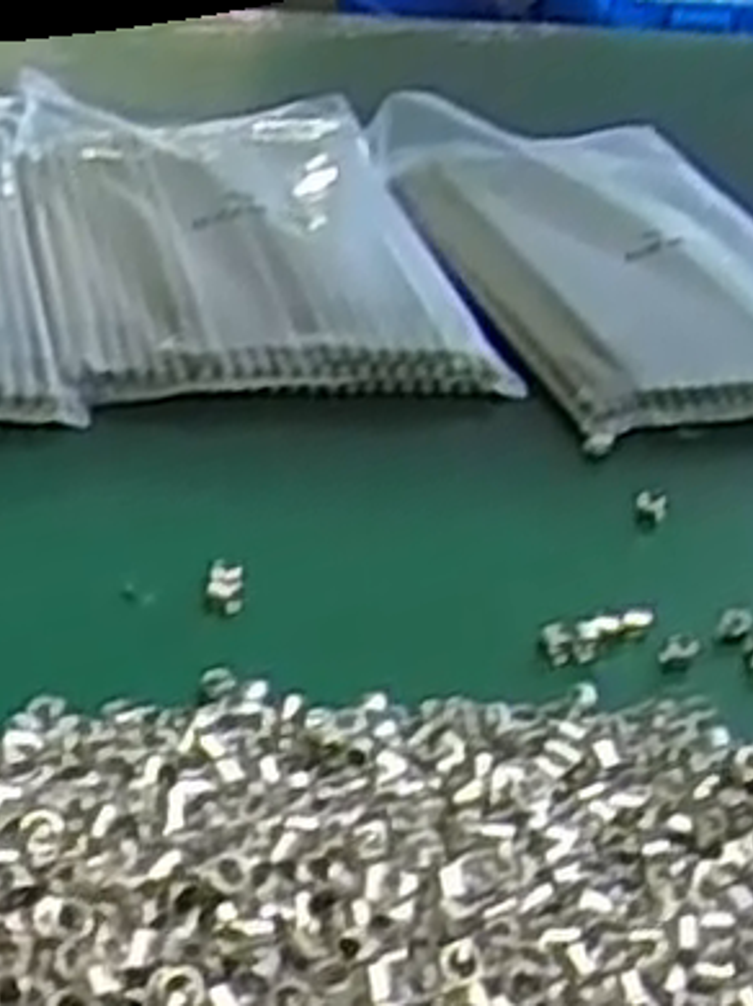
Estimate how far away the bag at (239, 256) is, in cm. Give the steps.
Endpoints: (69, 382), (519, 376)
Real size ≈ 21.3 cm
Size in pixels = √((519 − 69)² + (382 − 376)²) = 450 px
Focal length ≈ 1850 px
Depth = focal length × real size / size in pixels = 1850 × 21.3 / 450 = 87.6 cm
